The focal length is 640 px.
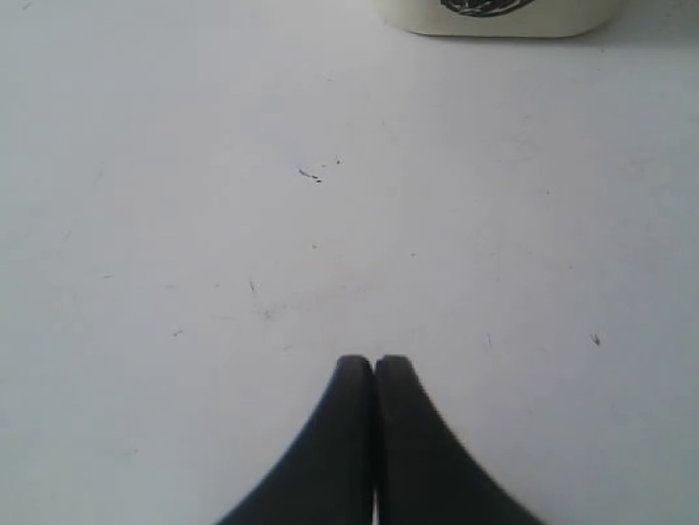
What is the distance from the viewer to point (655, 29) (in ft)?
1.26

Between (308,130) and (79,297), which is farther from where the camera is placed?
(308,130)

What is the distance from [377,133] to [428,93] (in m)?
0.04

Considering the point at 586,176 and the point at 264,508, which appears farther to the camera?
the point at 586,176

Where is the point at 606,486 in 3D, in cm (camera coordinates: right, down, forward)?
(8.3, 7.2, 21.1)

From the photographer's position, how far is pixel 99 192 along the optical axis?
30.6 cm

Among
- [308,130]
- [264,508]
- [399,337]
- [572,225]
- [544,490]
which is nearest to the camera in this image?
[264,508]

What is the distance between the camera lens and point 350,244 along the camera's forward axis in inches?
11.03

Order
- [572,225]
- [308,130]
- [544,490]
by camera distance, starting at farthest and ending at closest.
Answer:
[308,130] → [572,225] → [544,490]

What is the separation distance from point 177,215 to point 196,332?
0.07 metres

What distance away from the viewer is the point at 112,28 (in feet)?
1.32

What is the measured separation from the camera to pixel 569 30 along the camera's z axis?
1.216ft

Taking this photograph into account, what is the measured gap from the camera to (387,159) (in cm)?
31.6

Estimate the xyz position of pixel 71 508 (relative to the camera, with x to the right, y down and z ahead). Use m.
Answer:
(-0.088, 0.078, 0.213)

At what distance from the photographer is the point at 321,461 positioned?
8.2cm

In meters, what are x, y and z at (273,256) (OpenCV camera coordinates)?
(-0.033, -0.003, 0.277)

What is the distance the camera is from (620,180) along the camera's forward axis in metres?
0.30

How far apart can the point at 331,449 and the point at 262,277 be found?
18.9 centimetres

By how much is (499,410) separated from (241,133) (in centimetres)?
19.1

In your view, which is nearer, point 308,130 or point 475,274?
point 475,274

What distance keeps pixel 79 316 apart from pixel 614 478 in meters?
0.20

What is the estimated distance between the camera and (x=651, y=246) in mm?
276

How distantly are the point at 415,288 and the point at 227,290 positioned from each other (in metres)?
0.08
